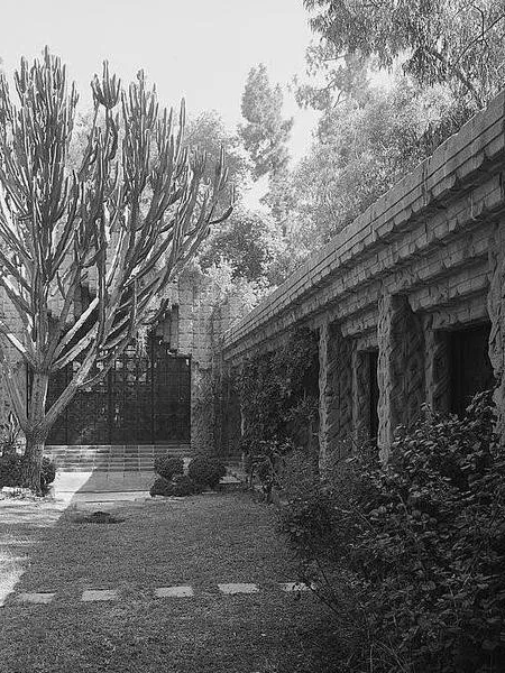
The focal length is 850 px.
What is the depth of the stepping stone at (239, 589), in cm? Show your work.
Opposite edges: (218, 589), (259, 588)
Real span ~ 32.7 cm
Span in pixels = sqrt((259 - 218)**2 + (589 - 588)**2) = 41 px
Distance = focal length * real span / span in pixels = 850 * 32.7 / 41 = 677.9 cm
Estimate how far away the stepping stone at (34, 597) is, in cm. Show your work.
Opposite edges: (17, 598), (54, 598)
Real span ~ 28.8 cm
Span in pixels = 54 - 17 = 37 px
Distance = focal length * real span / span in pixels = 850 * 28.8 / 37 = 661.6 cm
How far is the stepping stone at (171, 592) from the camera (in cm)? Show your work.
Opposite edges: (154, 593), (193, 591)
Real span ~ 30.8 cm
Span in pixels = sqrt((193 - 154)**2 + (593 - 591)**2) = 39 px
Distance = focal length * real span / span in pixels = 850 * 30.8 / 39 = 671.3 cm
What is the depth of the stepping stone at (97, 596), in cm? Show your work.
Opposite edges: (81, 595), (117, 595)
Real span ~ 28.6 cm
Span in pixels = 117 - 81 = 36 px
Distance = focal length * real span / span in pixels = 850 * 28.6 / 36 = 675.3 cm
